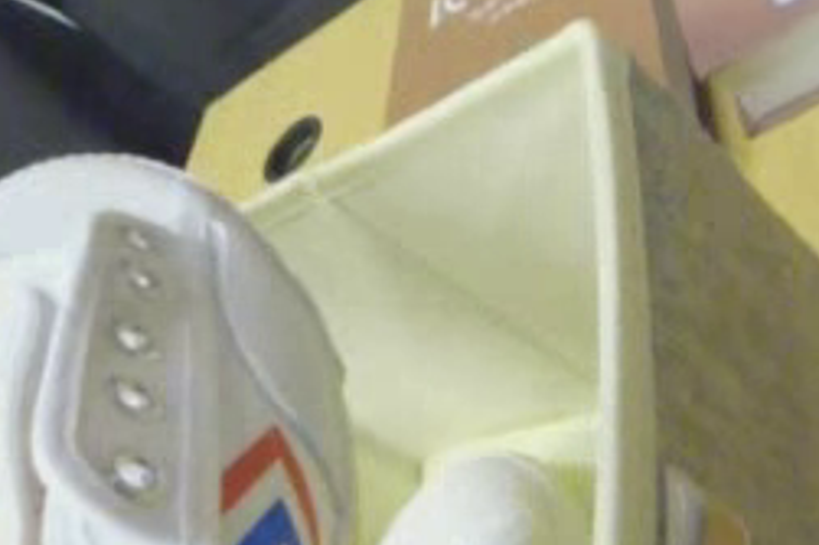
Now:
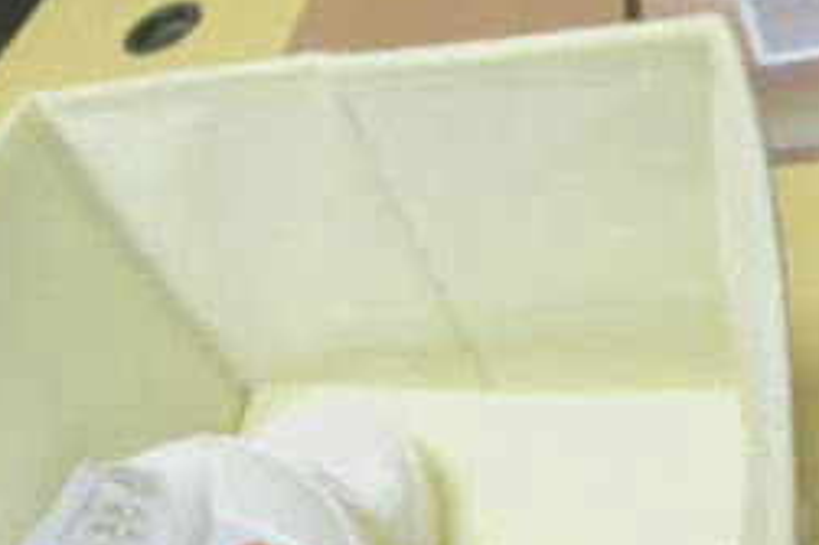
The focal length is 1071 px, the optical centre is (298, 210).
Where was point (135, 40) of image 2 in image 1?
[272, 169]
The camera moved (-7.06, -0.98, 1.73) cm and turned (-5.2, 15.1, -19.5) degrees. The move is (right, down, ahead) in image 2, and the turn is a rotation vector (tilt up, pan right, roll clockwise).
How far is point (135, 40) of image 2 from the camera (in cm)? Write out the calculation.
Match in image 1: (272, 169)
Lens distortion: too large to triangulate
Estimated depth ~ 72.8 cm
